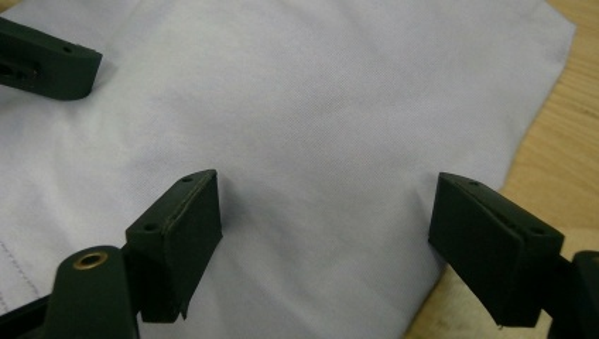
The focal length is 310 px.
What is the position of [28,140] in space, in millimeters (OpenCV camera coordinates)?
(-110, -12, 124)

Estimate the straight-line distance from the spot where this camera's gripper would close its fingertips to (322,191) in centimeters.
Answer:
0.2

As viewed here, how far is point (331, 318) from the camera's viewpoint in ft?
0.308

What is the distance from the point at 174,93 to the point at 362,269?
0.340ft

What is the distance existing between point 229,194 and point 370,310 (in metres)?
0.059

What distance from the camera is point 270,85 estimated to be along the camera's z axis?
5.22 inches

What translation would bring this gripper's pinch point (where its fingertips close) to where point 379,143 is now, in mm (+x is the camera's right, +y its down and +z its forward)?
(23, -17, 9)

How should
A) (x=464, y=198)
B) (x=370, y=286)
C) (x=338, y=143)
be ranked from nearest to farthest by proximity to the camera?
(x=464, y=198)
(x=370, y=286)
(x=338, y=143)

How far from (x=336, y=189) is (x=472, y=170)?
0.054 metres

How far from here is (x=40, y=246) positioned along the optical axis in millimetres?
91

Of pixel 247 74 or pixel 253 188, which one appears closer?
pixel 253 188

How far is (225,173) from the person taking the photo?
0.366 ft

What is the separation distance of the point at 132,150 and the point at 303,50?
85mm

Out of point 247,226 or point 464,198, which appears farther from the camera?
point 247,226

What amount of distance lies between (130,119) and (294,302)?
0.321 ft

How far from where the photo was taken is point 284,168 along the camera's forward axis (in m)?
0.116

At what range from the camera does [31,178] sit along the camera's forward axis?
117 millimetres

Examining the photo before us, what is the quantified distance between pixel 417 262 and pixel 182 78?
12.0cm

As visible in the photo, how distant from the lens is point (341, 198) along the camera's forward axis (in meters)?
0.111

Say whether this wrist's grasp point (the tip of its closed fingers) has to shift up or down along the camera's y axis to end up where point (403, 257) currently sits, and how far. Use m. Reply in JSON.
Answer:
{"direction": "down", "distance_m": 0.023}

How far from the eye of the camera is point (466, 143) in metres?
0.124

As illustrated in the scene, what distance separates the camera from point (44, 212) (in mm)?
98

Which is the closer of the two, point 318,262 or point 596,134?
point 318,262

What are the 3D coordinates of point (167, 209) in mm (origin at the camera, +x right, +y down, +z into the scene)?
(-30, 9, 69)

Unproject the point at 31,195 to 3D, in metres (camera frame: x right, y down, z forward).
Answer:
(-0.097, 0.010, 0.111)

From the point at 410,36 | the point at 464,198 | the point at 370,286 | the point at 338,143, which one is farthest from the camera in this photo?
the point at 410,36

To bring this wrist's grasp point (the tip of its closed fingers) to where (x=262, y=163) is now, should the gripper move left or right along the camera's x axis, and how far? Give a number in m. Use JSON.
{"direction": "left", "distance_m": 0.023}
